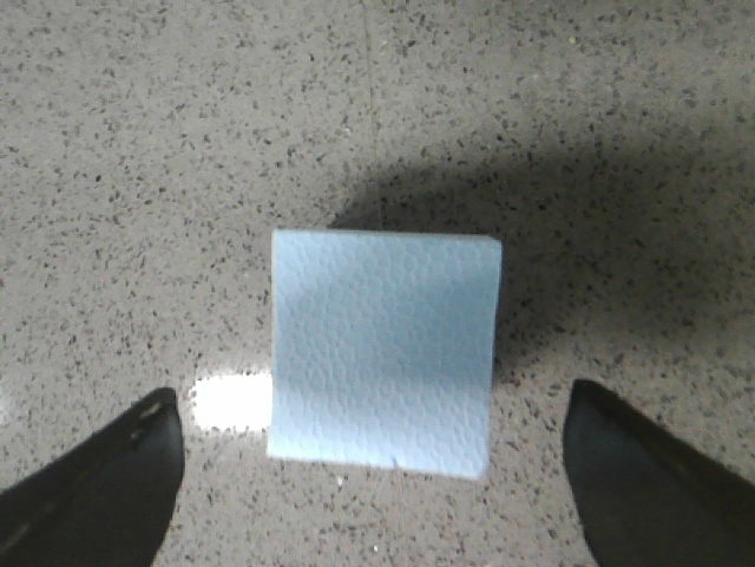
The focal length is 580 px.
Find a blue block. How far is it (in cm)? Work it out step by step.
Pixel: (383, 315)
Edges: (377, 465), (387, 232)
Apparent size = √((387 - 377)² + (465 - 232)²) = 233 px
True size ≈ 6.1 cm
Depth = focal length · true size / apparent size = 580 · 6.1 / 233 = 15.2 cm
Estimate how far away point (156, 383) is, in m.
0.227
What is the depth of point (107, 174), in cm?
22.4
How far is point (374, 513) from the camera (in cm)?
21.8
